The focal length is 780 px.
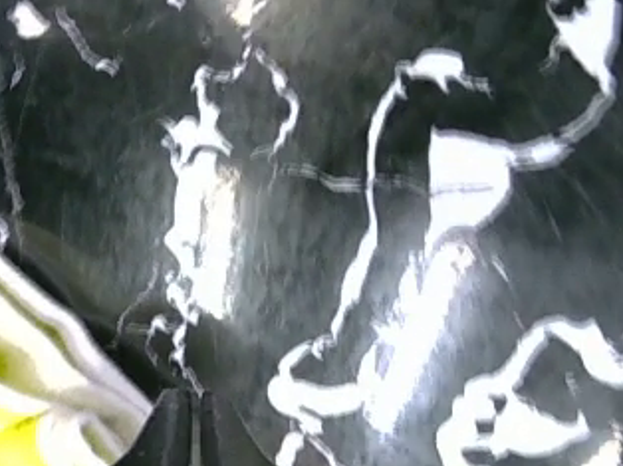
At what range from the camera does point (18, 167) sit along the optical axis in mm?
163

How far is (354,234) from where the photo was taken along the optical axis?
14.3 cm

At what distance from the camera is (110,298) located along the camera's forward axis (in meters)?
0.182

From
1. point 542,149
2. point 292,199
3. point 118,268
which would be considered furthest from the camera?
point 118,268

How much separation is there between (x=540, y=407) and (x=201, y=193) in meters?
0.078

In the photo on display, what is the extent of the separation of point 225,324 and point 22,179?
0.180 ft

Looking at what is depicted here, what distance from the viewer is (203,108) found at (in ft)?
0.443

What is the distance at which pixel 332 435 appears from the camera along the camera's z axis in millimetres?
187

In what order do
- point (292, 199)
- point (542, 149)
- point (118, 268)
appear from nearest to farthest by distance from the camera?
point (542, 149) → point (292, 199) → point (118, 268)

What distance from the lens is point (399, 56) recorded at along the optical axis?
0.117m

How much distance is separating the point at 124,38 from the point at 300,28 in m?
0.032

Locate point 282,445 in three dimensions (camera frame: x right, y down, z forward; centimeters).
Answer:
(-0.7, 5.5, 19.8)

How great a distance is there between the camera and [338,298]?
6.09 inches

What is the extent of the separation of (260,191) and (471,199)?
0.037m

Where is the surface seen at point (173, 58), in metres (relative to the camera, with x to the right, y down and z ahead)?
(-0.023, -0.029, 0.131)

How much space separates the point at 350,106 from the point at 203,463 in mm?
59

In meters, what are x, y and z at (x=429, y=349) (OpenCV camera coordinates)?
(0.023, 0.023, 0.155)

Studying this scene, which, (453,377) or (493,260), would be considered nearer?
(493,260)

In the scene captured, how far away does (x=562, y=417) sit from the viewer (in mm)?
155

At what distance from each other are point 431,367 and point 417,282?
2.3 cm

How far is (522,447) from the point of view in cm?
16.5

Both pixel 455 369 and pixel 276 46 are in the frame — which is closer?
pixel 276 46

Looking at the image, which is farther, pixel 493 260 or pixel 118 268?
pixel 118 268
